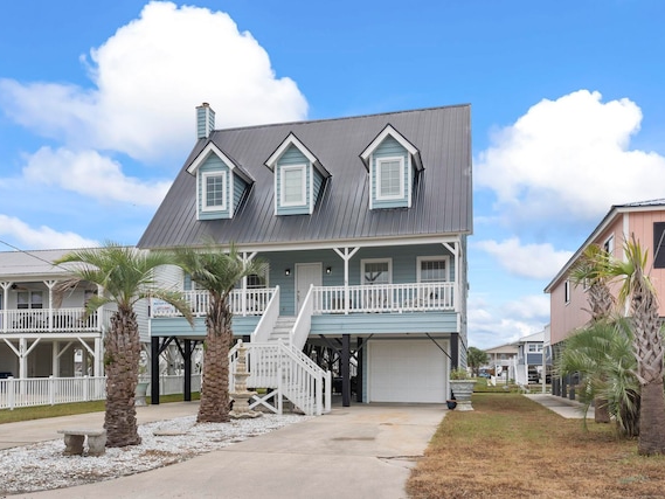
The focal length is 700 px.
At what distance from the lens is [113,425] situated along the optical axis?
1160 centimetres

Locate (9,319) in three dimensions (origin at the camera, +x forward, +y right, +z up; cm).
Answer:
(2924, -1348, -293)

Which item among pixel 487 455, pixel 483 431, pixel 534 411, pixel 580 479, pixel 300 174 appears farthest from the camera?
pixel 300 174

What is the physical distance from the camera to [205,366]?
1570 centimetres

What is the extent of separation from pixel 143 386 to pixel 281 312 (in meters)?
5.02

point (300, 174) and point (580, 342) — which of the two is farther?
point (300, 174)

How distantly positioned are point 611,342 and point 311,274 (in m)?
12.9

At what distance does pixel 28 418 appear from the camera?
57.8ft

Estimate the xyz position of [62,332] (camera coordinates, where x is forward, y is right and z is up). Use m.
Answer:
(28.23, -10.88, -3.34)

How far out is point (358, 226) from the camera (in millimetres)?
21934

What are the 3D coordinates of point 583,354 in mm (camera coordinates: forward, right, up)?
(12306, 4373, -1831)

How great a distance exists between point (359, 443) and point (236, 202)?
45.3ft

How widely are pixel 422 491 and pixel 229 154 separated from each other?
20.4m

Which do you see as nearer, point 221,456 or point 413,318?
point 221,456

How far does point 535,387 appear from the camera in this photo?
4165 cm

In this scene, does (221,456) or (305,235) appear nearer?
(221,456)

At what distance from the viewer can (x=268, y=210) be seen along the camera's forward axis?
78.2ft

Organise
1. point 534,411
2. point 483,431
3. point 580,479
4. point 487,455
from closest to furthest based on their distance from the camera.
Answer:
point 580,479 < point 487,455 < point 483,431 < point 534,411

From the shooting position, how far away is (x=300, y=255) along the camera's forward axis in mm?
23785

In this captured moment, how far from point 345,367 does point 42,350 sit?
19.1 meters

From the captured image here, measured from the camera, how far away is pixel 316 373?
58.7 ft

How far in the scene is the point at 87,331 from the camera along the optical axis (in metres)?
27.8

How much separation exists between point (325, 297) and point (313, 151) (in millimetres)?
6270
